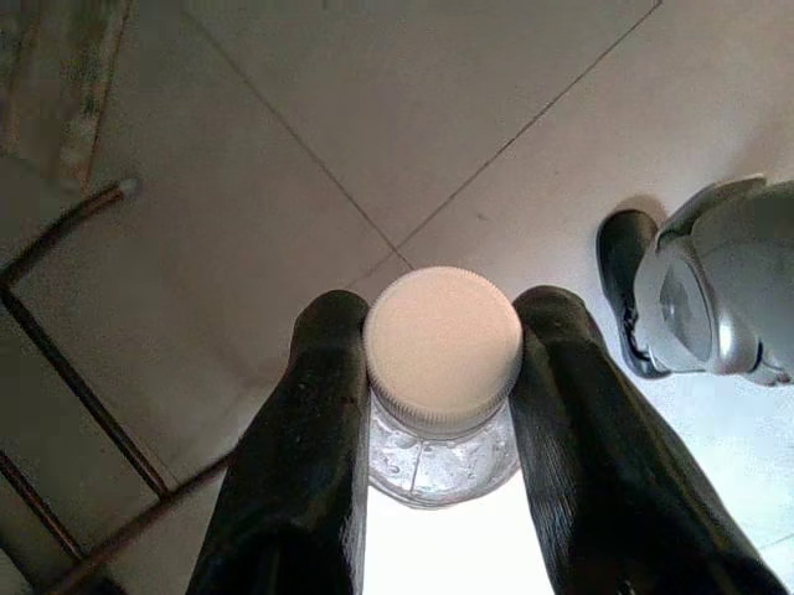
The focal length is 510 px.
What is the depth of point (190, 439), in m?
0.86
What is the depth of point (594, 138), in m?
0.56
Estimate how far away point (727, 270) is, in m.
0.23
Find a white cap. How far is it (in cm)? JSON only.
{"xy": [442, 331], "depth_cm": 8.5}
